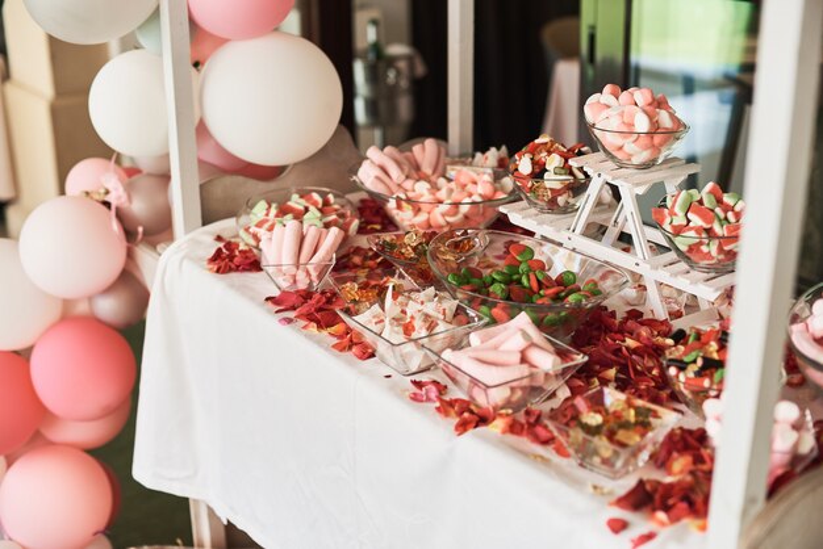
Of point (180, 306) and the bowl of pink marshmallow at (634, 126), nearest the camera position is the bowl of pink marshmallow at (634, 126).
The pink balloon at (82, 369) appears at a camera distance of 9.8 ft.
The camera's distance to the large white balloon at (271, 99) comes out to 9.2 ft.
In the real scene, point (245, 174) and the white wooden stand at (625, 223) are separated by 2.8 ft, point to point.
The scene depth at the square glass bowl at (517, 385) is 7.2 ft.
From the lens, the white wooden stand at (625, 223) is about 8.2 ft away.
